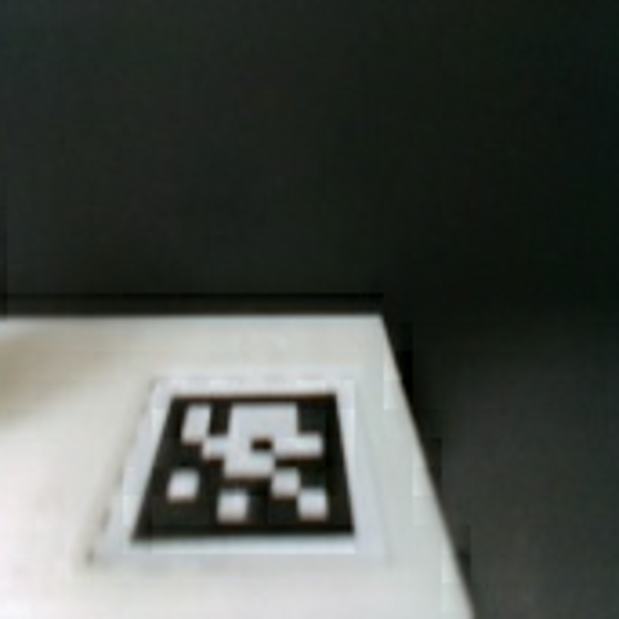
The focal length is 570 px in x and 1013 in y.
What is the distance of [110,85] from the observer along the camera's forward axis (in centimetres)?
8.2

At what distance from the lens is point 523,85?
0.08m

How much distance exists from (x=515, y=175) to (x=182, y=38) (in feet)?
0.17

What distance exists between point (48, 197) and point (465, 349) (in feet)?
0.21

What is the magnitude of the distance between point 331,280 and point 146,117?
1.20 inches

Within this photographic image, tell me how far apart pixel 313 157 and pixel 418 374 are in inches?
1.00

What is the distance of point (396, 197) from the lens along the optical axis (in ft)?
0.28

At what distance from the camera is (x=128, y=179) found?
85 millimetres

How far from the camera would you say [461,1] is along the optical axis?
8.1 centimetres

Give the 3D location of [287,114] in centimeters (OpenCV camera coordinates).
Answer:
(-0.3, -1.6, 8.3)

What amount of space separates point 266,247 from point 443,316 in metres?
0.03

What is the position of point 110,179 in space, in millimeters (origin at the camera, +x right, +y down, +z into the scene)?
(-30, -11, 85)

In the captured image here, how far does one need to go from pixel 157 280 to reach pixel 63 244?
14mm

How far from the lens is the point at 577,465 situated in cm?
9.3

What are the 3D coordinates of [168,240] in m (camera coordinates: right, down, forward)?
(-0.021, -0.006, 0.086)

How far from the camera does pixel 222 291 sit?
0.09 m

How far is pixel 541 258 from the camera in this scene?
0.287 ft

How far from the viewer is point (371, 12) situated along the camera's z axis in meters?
0.08
